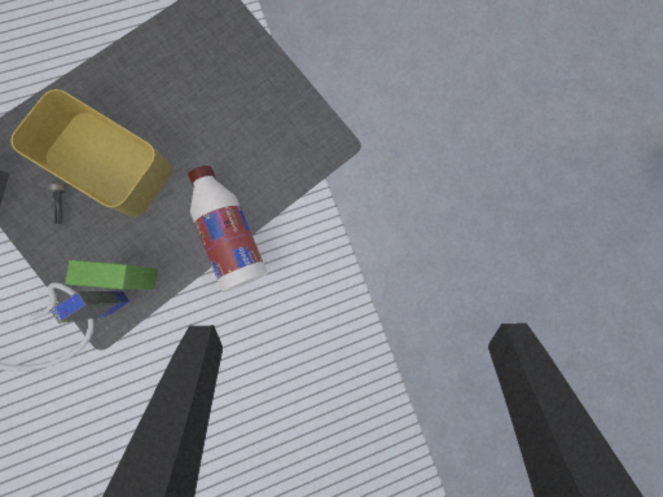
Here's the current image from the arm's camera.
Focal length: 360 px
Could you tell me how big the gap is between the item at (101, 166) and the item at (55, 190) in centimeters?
0.9 cm
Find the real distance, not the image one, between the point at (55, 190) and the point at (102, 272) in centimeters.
15.8 cm
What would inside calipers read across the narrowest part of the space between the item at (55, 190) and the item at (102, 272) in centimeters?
7.4 cm
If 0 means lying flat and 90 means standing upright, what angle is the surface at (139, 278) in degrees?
90 deg
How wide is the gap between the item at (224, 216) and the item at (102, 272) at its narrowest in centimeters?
6.9 cm
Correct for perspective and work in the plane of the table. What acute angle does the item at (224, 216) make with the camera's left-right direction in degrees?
67 deg
